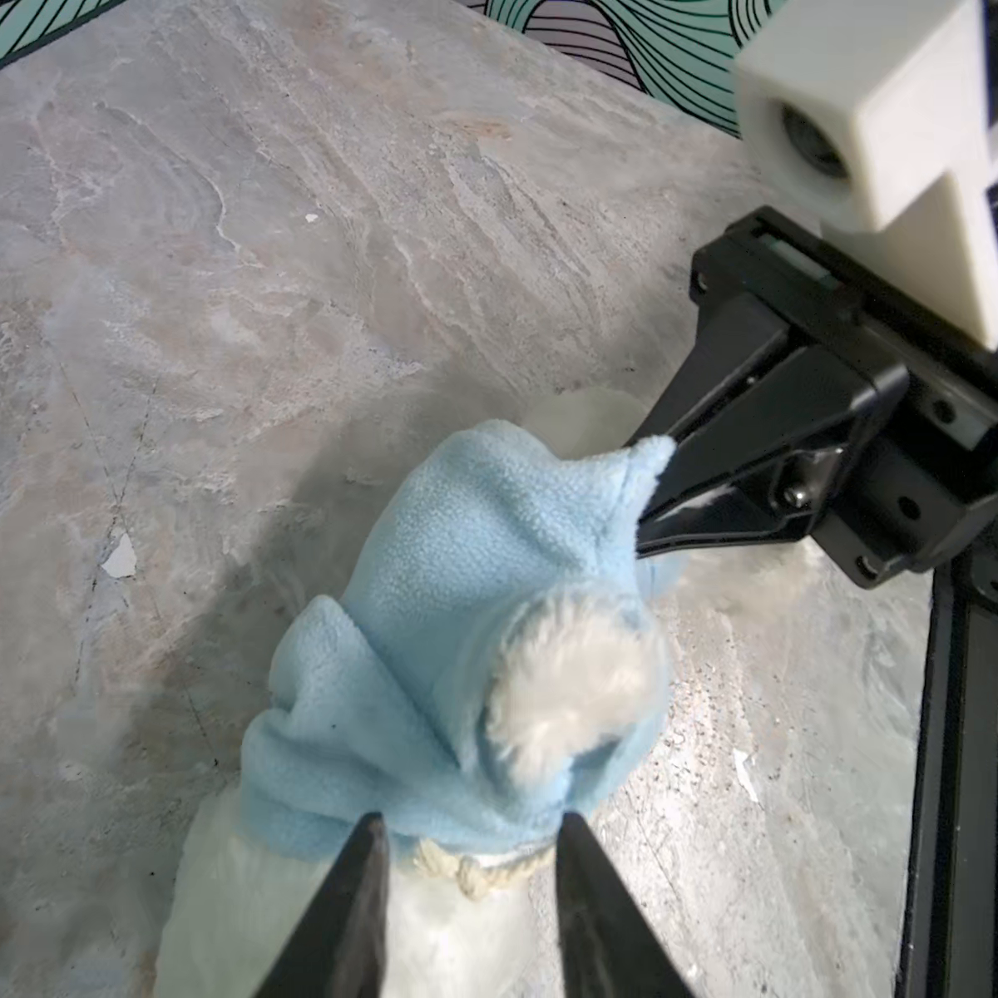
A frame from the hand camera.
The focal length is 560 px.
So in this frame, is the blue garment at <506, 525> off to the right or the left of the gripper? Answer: right
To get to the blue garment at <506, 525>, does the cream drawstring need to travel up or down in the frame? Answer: up
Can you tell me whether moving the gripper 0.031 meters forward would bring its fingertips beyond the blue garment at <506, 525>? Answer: no
